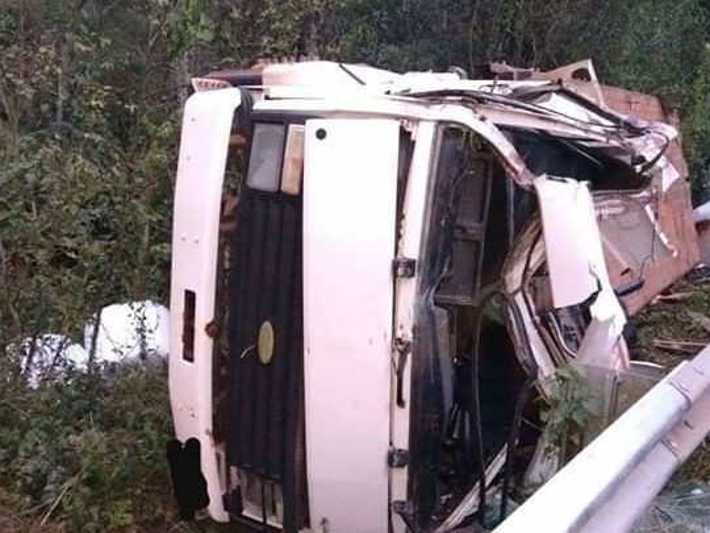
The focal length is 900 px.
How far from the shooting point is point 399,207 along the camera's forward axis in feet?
10.7

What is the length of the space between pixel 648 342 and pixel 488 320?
2.58 m

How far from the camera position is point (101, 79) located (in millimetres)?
6926

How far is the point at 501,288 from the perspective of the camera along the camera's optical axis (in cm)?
372

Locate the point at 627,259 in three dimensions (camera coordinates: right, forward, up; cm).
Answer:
(163, 547, 4)

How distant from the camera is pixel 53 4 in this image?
6.85 meters

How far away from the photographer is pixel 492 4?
933 centimetres

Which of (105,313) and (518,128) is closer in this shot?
(518,128)

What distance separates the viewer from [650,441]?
2444 millimetres

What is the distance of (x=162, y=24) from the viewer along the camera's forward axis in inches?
246

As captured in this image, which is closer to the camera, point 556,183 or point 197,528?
point 556,183

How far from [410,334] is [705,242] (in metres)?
6.94

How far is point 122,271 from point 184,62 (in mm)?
2227

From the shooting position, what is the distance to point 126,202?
213 inches

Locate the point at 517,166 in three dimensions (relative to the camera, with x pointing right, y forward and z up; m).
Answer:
(0.61, 3.42, 0.38)

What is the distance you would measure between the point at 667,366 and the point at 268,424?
317 centimetres

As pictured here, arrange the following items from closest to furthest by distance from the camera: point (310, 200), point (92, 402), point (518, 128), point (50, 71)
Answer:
point (310, 200) < point (518, 128) < point (92, 402) < point (50, 71)

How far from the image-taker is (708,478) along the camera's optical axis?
3852 mm

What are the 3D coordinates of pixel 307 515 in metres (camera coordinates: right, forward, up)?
(-0.19, 3.48, -0.96)

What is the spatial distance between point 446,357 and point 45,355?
104 inches

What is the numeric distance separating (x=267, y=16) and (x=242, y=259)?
4053mm

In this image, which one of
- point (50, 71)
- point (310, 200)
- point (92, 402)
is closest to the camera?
point (310, 200)

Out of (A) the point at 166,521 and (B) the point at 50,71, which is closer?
(A) the point at 166,521
